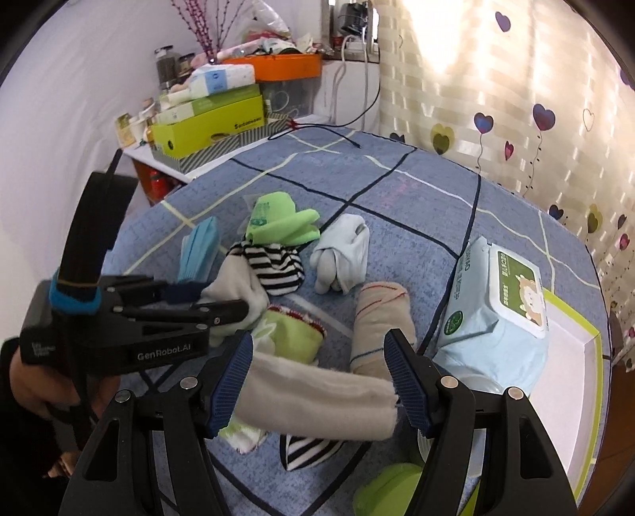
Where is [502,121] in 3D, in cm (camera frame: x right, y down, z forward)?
(40.7, -32.4, 34.3)

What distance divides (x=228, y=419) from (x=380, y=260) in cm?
22.5

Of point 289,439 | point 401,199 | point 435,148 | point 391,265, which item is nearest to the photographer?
point 289,439

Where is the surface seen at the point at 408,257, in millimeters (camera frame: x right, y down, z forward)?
(104, -13, 264)

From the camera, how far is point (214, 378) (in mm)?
76

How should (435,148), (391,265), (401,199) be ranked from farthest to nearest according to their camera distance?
(435,148) > (401,199) > (391,265)

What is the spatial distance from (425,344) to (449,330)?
0.03 m

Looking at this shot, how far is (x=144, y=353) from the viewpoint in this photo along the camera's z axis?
0.10 meters

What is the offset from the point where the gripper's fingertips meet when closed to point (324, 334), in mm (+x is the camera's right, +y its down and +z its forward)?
(5, 13, 54)

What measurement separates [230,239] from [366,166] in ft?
0.90

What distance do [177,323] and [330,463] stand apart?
0.14m

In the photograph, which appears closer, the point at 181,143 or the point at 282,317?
the point at 282,317

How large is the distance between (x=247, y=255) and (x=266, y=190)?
17.5 centimetres

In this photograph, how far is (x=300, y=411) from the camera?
0.404ft

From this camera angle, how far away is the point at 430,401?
66mm

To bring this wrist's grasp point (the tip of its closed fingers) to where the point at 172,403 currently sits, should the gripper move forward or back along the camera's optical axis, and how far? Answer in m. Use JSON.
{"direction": "back", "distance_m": 0.069}

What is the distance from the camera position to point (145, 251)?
0.27m

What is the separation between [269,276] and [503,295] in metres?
0.20

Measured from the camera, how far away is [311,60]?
499 millimetres

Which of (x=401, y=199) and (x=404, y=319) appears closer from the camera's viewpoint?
(x=404, y=319)

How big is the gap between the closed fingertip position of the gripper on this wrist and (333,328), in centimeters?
8.3

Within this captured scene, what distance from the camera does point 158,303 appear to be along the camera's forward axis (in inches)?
8.40

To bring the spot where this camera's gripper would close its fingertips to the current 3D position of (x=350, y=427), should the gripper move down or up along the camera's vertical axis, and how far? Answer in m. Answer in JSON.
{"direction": "down", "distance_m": 0.056}

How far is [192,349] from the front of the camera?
0.12m

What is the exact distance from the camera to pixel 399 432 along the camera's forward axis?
0.15 m

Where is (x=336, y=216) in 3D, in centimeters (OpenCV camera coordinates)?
(2.6, -6.9, 30.9)

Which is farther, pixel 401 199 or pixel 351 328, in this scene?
pixel 401 199
